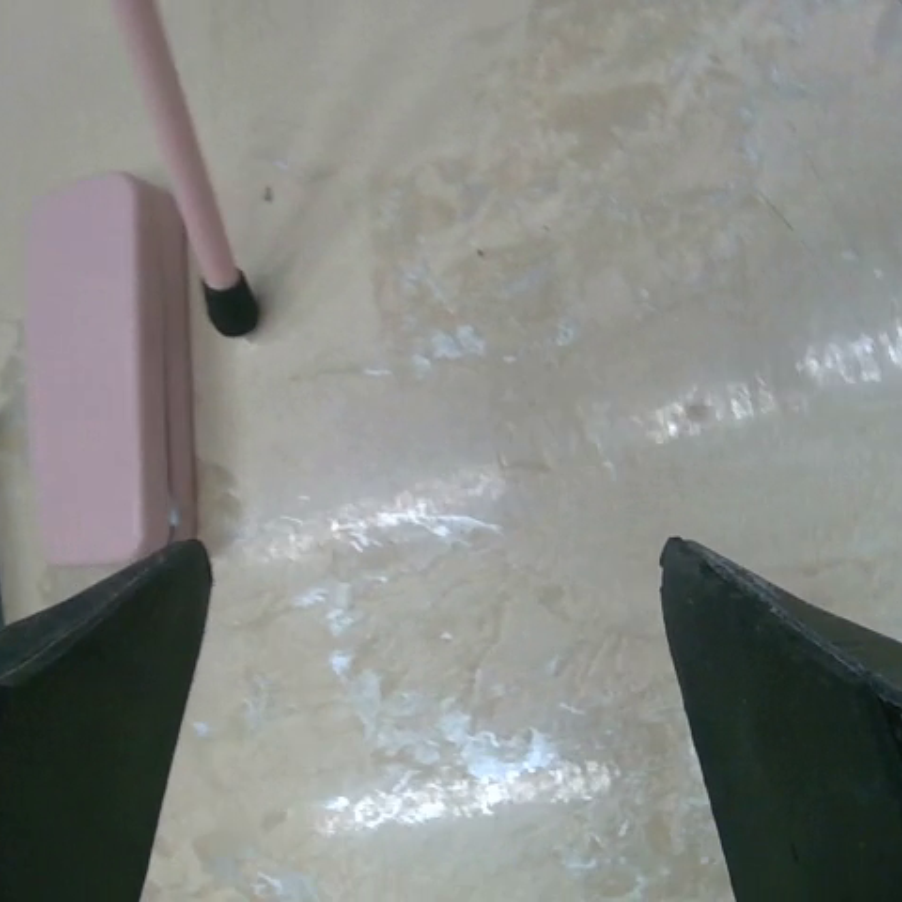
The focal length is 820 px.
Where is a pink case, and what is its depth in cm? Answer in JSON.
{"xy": [109, 282], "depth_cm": 33.2}
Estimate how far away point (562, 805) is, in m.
0.276
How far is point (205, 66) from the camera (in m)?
0.353
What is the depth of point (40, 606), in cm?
38.5
